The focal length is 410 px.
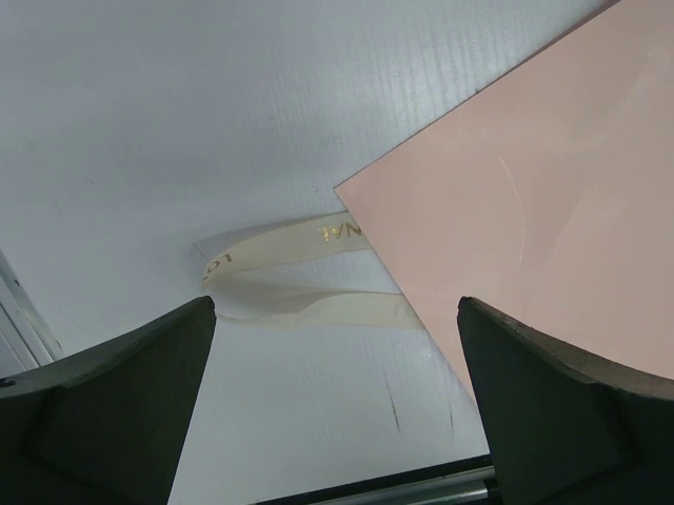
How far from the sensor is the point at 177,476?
0.321 meters

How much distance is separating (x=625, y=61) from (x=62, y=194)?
0.318 metres

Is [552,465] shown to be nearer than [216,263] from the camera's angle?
Yes

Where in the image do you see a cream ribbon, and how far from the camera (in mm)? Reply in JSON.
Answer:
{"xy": [285, 237], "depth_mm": 248}

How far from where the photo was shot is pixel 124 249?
24.7cm

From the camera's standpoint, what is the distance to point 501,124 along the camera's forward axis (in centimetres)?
22.8

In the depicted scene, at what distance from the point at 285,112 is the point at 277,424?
0.219 metres

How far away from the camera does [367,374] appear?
0.955ft

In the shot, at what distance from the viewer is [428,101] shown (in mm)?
223

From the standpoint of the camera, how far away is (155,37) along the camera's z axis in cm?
20.5

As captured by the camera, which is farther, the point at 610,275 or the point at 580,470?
the point at 610,275

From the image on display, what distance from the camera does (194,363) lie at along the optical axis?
0.129 m

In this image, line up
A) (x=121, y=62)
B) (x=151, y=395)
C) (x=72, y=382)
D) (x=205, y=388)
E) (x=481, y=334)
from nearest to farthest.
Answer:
(x=72, y=382) < (x=151, y=395) < (x=481, y=334) < (x=121, y=62) < (x=205, y=388)

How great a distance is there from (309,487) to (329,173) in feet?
0.839

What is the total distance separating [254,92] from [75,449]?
0.190 m

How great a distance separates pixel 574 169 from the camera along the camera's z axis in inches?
9.44

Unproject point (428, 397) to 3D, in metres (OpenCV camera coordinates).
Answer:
(0.065, 0.101, 0.302)

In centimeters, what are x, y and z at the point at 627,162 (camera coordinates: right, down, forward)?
(16.8, -5.7, 23.9)
